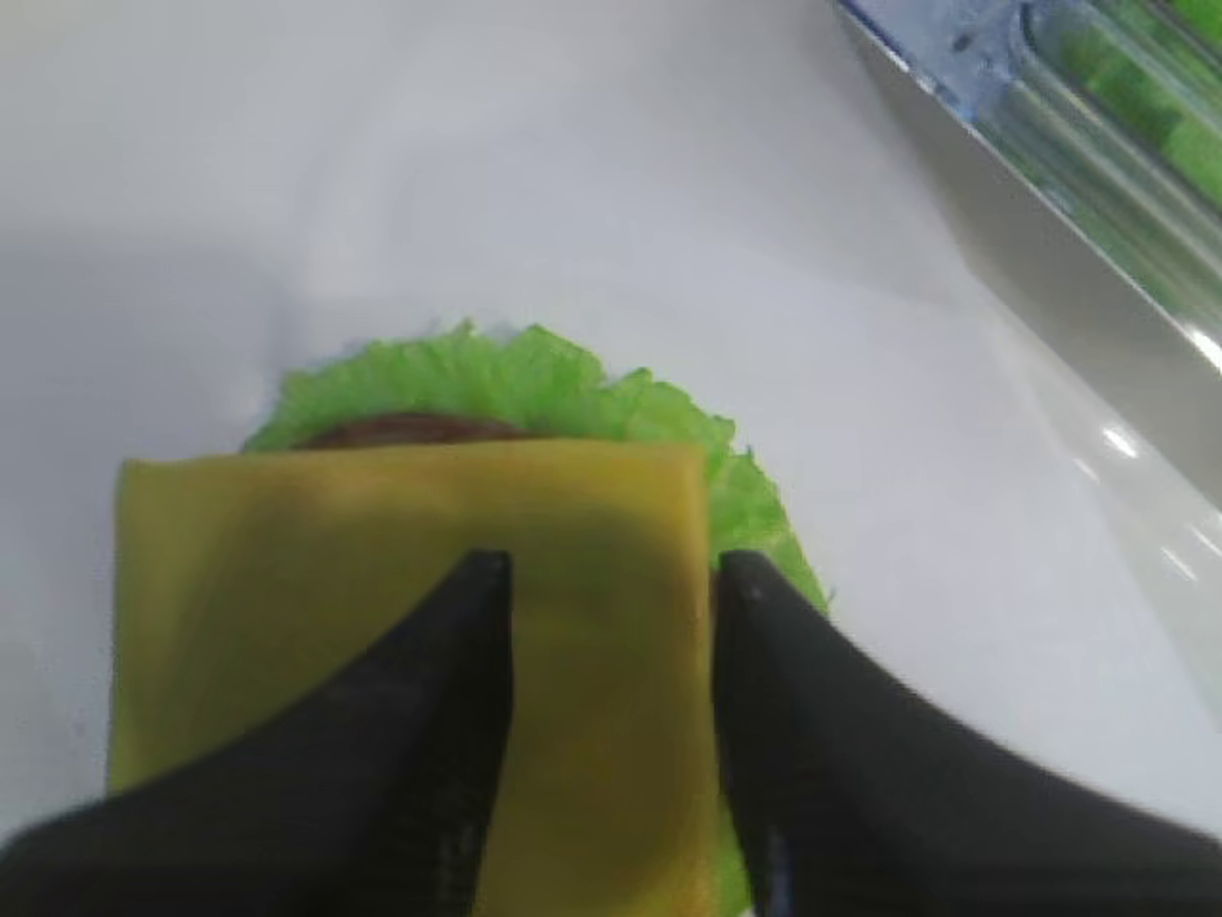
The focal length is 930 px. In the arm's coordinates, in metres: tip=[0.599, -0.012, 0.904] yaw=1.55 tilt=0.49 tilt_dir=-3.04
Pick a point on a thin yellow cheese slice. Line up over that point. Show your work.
Thin yellow cheese slice: at (270, 564)
Going straight down, the gripper lands at: (618, 611)
Gap right in the picture: about -0.049 m
Gap up in the picture: about 0.007 m
Picture right, in the arm's axes = (cos(yaw), sin(yaw)) = (cos(1.55), sin(1.55)) = (0.021, 1.000)
Picture up, in the arm's axes = (-sin(yaw), cos(yaw)) = (-1.000, 0.021)
Move = gap right * picture right + gap up * picture up = -0.049 * (0.021, 1.000) + 0.007 * (-1.000, 0.021) = (-0.008, -0.049) m
Target = tip + move = (0.599, -0.012) + (-0.008, -0.049) = (0.591, -0.061) m
Distance to move = sqrt((-0.008)^2 + (-0.049)^2) = 0.050 m
Lined up before moving (within 0.02 m)? 0.050 >= 0.02, so no
